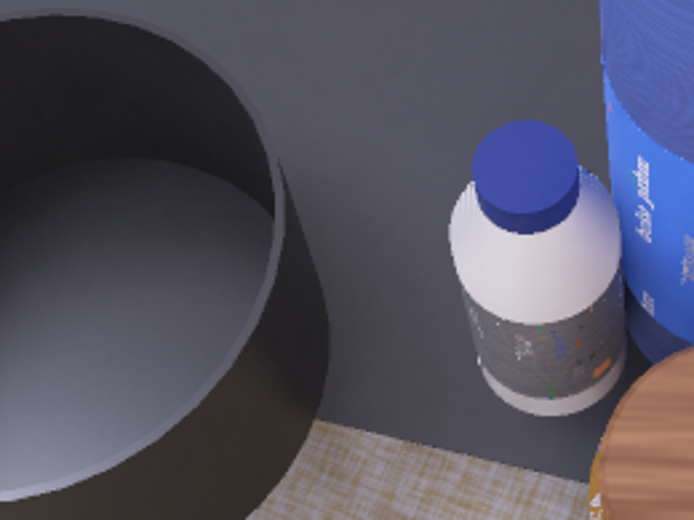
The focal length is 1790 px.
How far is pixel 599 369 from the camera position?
579mm

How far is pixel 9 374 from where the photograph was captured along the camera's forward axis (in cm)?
63.6

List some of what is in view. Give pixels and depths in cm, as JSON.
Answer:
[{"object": "pot", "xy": [25, 292], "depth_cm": 65.0}]

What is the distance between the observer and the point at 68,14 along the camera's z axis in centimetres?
58.9

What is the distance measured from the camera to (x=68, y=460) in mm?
618

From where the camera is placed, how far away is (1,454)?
0.623m
